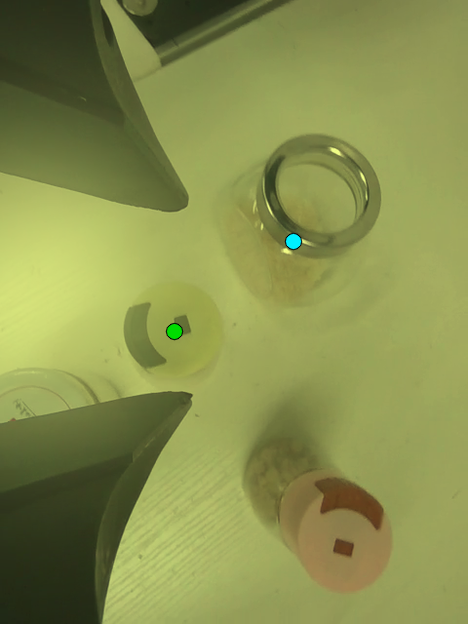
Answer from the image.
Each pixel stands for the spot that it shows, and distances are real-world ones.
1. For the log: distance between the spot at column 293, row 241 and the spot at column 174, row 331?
3.1 inches.
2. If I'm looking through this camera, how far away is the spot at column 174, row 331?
7.3 inches.
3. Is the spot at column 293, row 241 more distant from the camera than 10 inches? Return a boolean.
False
